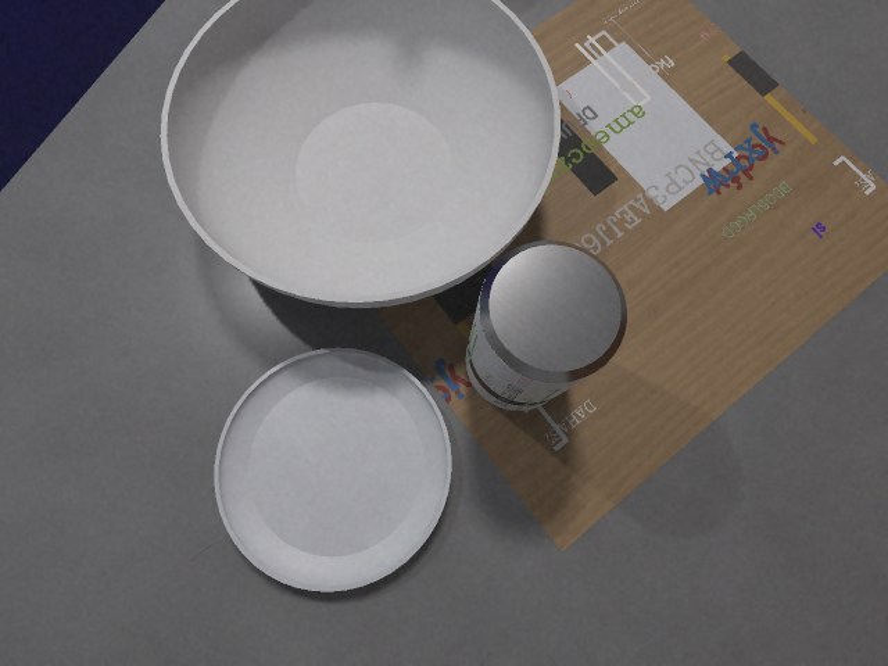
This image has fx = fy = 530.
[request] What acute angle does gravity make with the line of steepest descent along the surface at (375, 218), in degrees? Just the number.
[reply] 90
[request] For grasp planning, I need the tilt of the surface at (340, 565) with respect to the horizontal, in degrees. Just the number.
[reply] 22
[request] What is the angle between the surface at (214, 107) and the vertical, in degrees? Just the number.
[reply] 38
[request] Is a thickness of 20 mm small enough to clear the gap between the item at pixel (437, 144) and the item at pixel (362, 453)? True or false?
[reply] True.
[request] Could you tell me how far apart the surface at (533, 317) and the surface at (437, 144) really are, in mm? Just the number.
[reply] 205
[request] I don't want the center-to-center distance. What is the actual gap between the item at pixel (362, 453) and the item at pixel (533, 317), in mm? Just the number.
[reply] 27
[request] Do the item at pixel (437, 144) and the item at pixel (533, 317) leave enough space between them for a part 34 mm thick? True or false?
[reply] False.
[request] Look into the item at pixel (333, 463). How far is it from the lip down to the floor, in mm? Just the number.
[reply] 9
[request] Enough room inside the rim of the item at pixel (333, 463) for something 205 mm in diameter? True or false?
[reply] False.
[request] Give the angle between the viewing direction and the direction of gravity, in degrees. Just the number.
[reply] 14
